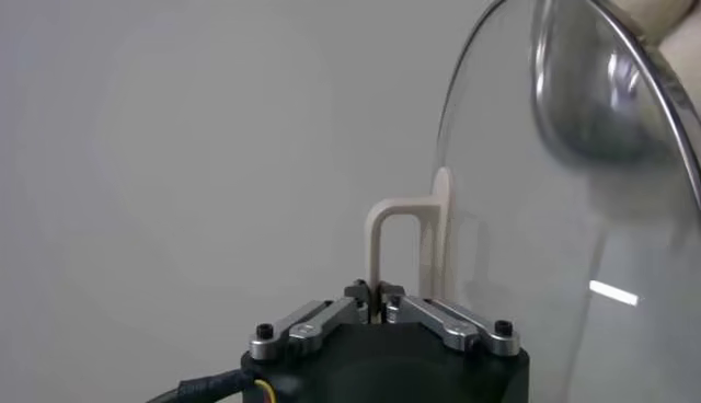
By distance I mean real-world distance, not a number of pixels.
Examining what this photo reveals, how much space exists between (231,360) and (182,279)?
6.64 inches

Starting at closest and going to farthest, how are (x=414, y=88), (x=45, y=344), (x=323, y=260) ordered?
(x=414, y=88), (x=323, y=260), (x=45, y=344)

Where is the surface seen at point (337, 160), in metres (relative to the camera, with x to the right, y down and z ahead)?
(-0.025, -0.069, 0.557)

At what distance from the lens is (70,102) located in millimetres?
587

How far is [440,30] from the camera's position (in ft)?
1.66

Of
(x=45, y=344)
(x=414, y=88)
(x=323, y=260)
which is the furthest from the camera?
(x=45, y=344)

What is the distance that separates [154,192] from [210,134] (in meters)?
0.14

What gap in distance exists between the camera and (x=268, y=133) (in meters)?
0.56

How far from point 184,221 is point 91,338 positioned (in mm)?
298

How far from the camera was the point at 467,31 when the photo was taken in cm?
50.5

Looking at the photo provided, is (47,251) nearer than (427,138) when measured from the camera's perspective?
No

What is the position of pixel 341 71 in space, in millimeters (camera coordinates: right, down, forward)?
(-19, -198, 534)

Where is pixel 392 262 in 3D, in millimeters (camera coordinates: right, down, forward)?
(62, 91, 575)

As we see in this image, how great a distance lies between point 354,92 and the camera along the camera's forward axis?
0.54 meters

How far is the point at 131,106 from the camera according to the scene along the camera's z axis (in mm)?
581

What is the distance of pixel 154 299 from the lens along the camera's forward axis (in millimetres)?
629

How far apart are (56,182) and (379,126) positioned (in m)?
0.56

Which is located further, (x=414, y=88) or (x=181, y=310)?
(x=181, y=310)

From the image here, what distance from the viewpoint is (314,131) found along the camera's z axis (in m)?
0.55

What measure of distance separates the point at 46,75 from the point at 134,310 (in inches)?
16.52

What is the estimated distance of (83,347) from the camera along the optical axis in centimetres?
65.9

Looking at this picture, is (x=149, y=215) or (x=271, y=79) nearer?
(x=271, y=79)

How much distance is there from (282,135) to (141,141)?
239 mm
